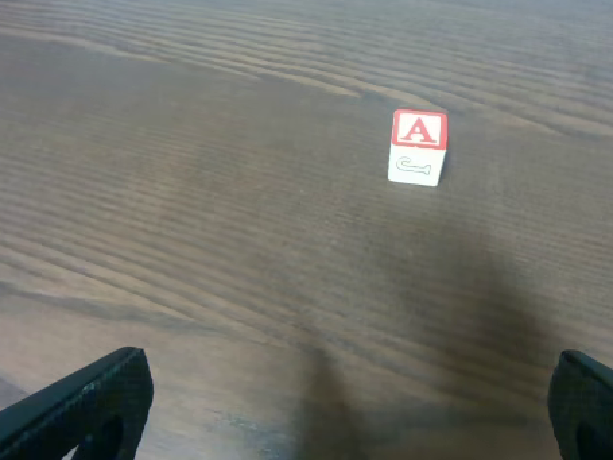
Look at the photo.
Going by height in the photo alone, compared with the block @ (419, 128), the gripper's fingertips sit lower.
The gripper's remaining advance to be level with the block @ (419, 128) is 16.9 centimeters.
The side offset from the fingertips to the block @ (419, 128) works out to 4.1 centimeters right.
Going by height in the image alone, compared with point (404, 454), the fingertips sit higher.
